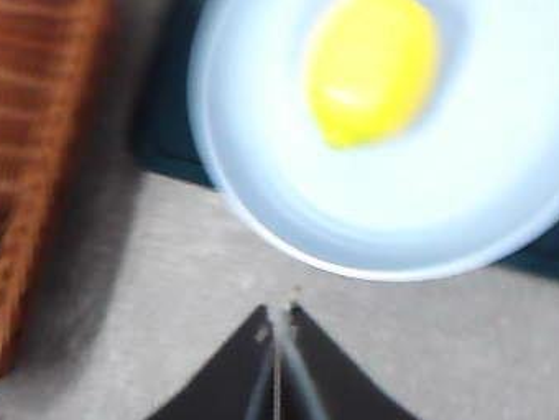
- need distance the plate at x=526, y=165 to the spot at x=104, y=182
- Looks like 22.4 cm.
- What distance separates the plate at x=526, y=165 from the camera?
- It's roughly 32.7 cm from the lens.
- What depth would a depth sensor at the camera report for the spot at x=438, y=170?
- It's roughly 34.3 cm from the lens.
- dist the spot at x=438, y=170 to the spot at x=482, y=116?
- Somewhere around 3.2 cm.
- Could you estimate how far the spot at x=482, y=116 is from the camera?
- Maybe 34.1 cm.
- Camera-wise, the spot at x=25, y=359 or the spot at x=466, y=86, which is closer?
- It's the spot at x=466, y=86.
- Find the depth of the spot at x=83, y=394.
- 39.2 cm, roughly.
